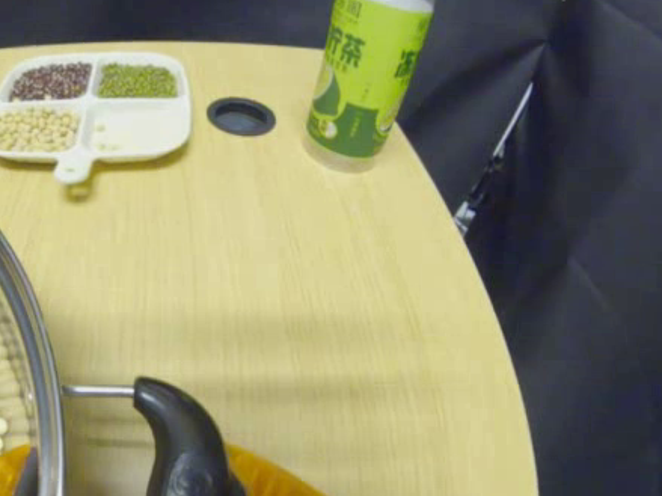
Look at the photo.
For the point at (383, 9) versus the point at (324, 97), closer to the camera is the point at (383, 9).
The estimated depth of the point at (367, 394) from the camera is 254mm.
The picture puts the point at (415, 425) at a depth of 250mm.
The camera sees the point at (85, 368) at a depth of 214mm.
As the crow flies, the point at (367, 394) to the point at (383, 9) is 248mm.
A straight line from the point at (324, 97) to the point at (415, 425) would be 244mm long.
